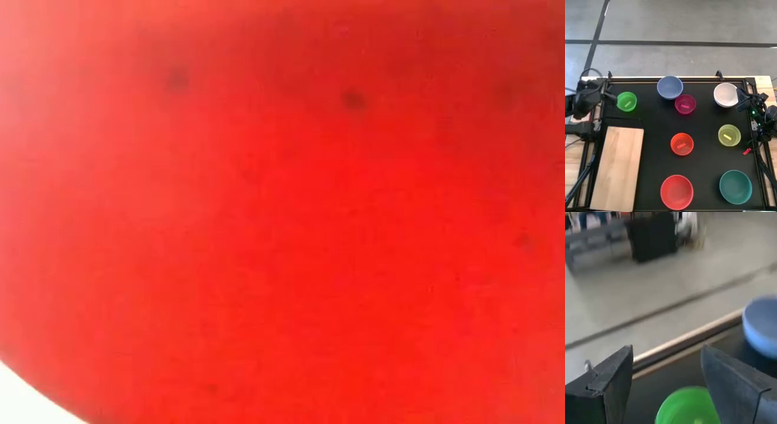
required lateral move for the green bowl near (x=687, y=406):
right
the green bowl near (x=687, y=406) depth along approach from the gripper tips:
160 millimetres
